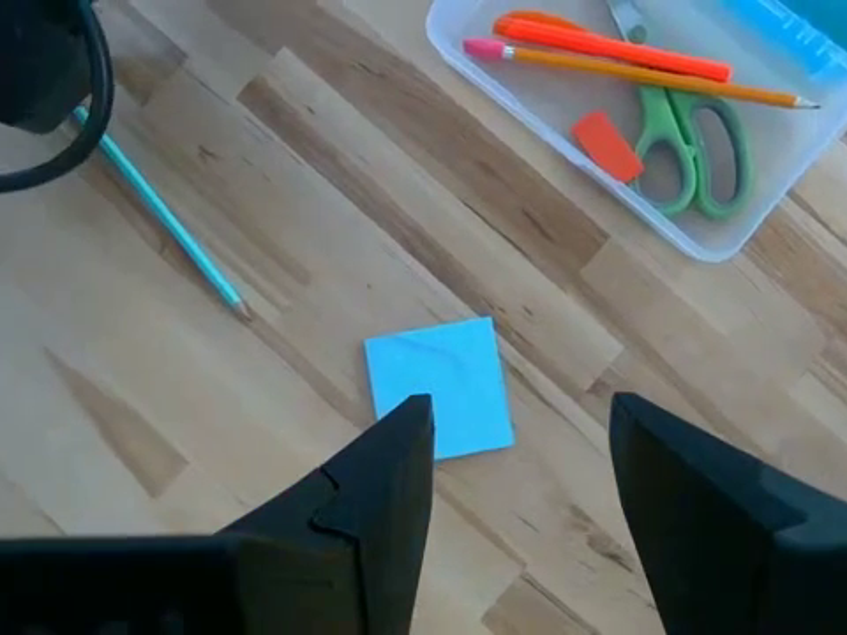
1. how far sideways is the pencil at pixel x=660, y=78 from the tool tip
Tell me briefly.
Maybe 3.8 inches right.
2. From the jaws, how far left or right is the green-handled scissors at pixel x=697, y=150? Tell me briefly.
Looks like 4.6 inches right.
3. up or down, tool frame, gripper line to the pencil at pixel x=660, y=78, how far
Tell me briefly.
A correction of 2.8 inches up.
4. Looking down the gripper's axis, how far ahead of the tips is the green-handled scissors at pixel x=697, y=150? Tell me briefly.
9.7 inches ahead.
5. Depth estimate for the pencil at pixel x=660, y=78, please. Tell me briefly.
Roughly 12.9 inches from the viewpoint.
6. My camera shows the green-handled scissors at pixel x=697, y=150; should I move up or down in this frame to point straight at it? Tell me briefly.
The answer is up.
